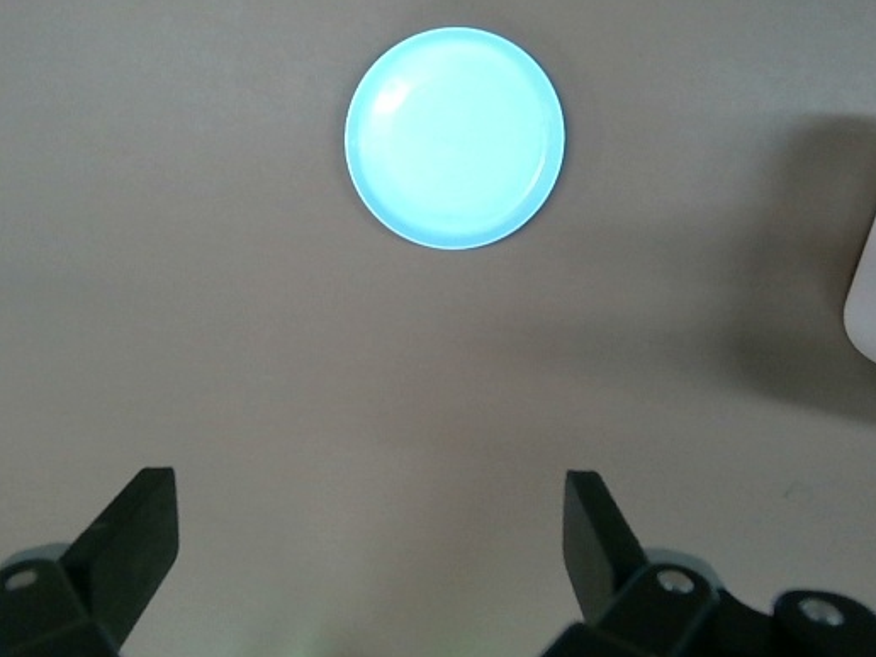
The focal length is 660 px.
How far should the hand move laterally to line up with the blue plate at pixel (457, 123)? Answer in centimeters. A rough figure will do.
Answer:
right by 5 centimeters
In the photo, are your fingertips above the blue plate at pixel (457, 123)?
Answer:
no
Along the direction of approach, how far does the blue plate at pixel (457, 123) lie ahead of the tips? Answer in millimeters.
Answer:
415 millimeters
